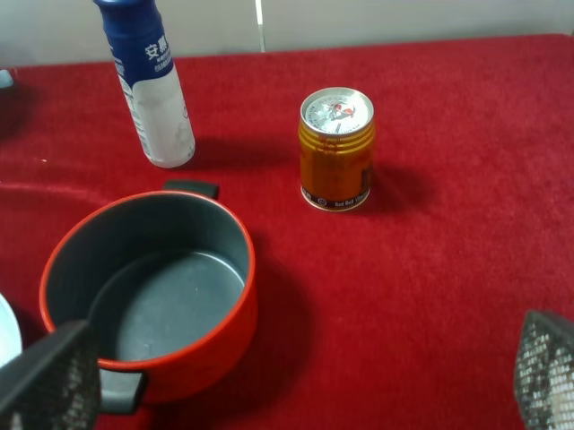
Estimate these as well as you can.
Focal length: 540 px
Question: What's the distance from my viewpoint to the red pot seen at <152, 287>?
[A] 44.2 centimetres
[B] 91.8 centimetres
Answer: A

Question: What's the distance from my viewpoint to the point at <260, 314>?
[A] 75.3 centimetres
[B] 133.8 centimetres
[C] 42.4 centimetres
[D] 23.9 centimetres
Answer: C

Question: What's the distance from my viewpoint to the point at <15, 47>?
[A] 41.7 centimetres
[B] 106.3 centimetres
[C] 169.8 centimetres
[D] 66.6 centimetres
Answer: D

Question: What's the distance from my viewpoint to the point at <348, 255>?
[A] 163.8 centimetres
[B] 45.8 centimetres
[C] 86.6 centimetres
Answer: B

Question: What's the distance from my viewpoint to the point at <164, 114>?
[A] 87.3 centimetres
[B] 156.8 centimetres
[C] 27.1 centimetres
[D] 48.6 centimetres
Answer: D

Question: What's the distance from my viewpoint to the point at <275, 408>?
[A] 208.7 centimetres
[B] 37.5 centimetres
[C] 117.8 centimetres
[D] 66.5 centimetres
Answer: B

